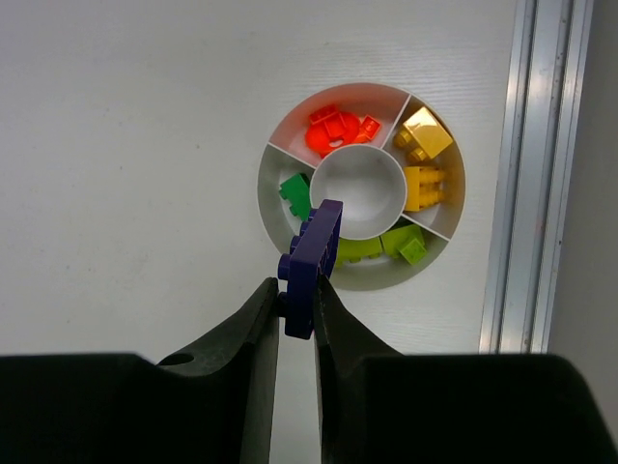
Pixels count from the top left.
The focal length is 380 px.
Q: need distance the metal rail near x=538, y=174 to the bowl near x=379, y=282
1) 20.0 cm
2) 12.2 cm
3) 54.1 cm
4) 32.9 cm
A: 1)
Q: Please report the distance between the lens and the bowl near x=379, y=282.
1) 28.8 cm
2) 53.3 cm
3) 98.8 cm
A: 1)
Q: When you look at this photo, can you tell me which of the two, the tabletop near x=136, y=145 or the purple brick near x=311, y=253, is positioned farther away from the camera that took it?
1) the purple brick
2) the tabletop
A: 2)
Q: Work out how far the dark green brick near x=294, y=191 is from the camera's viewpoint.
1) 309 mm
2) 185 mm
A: 1)
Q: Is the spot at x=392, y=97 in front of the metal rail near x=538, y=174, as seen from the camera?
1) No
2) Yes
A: 2)
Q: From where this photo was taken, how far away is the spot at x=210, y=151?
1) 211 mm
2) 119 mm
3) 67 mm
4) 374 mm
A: 4)
